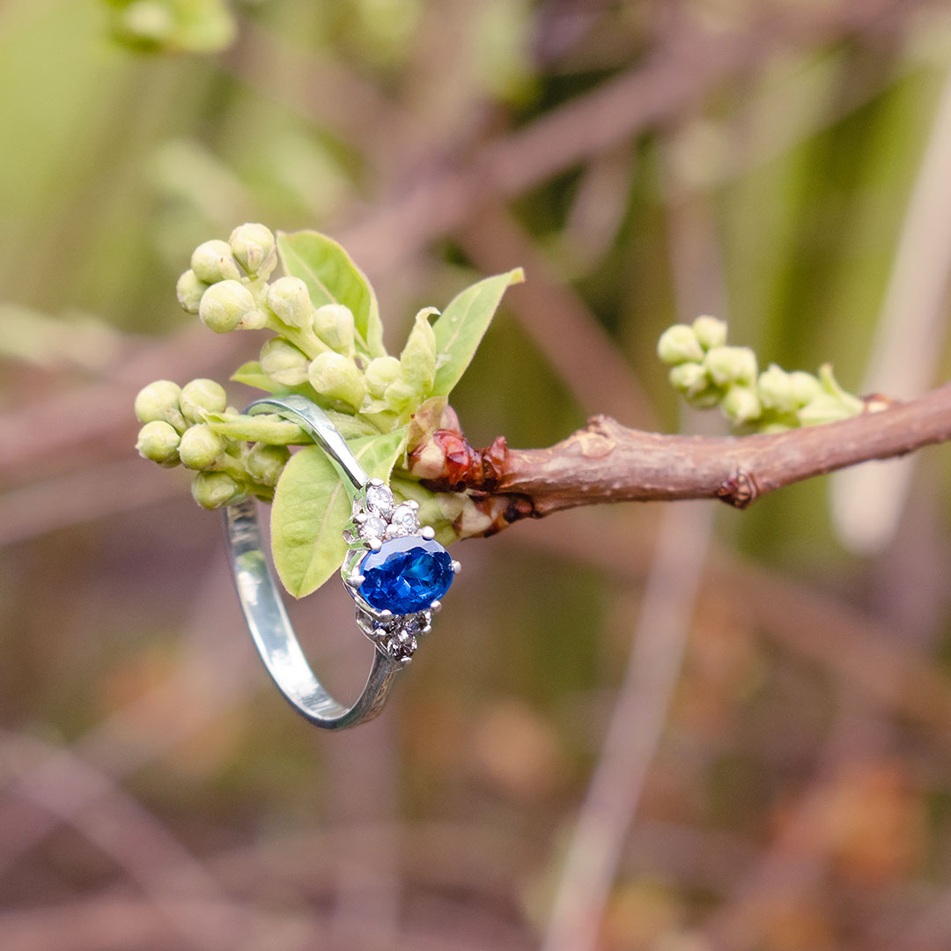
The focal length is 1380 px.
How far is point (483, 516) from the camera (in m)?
0.083
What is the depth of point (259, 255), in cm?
8.2
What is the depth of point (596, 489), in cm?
8.2
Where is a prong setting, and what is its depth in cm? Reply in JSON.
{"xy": [382, 589], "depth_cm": 8.3}
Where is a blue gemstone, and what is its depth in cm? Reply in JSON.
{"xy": [406, 574], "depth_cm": 8.3}
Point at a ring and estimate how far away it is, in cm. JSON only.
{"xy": [367, 572], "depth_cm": 8.2}
